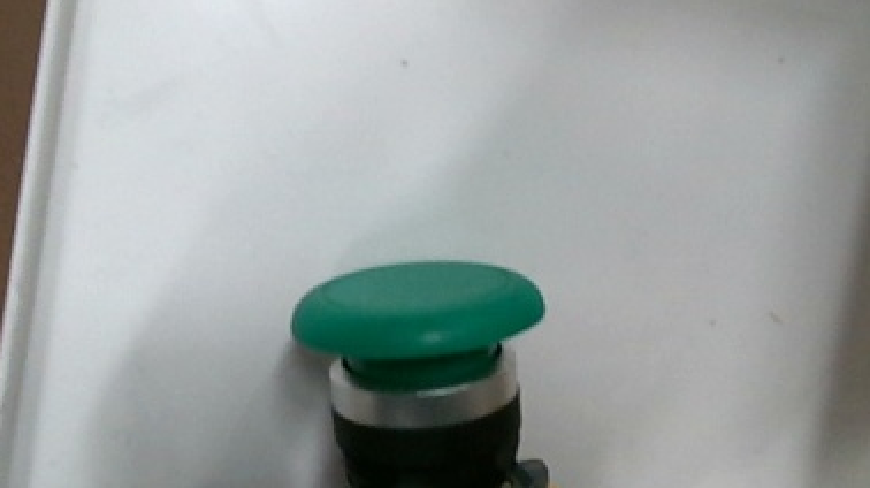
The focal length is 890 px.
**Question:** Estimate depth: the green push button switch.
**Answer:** 120 millimetres

